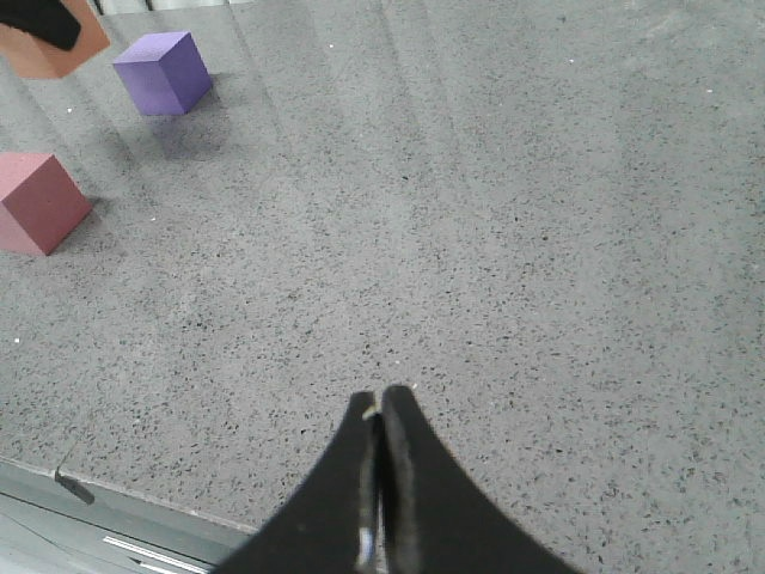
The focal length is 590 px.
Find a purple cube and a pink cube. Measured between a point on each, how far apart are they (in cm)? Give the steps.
Purple cube: at (163, 72), depth: about 58.1 cm
Pink cube: at (43, 206), depth: about 47.5 cm
Difference in the image plane: about 15.4 cm
Depth difference = 58.1 - 47.5 = 10.6 cm
Total distance = sqrt(difference in the image plane^2 + depth difference^2) = sqrt(15.4^2 + 10.6^2) = 18.7 cm
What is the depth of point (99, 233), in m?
0.491
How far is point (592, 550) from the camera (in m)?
0.248
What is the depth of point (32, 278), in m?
0.469
